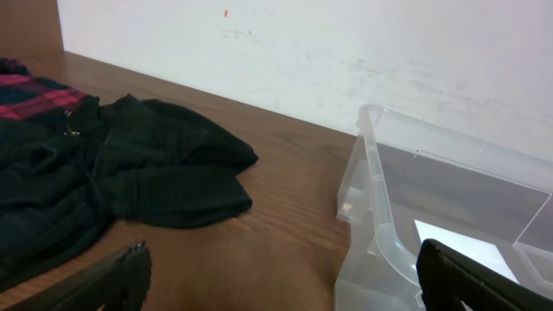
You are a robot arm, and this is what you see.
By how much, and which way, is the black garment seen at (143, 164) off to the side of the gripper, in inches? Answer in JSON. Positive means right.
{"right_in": -5.4}
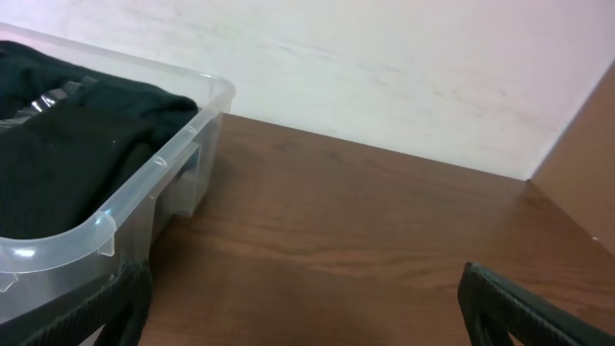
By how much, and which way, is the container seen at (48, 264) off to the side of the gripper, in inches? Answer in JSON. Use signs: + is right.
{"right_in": -4.2}
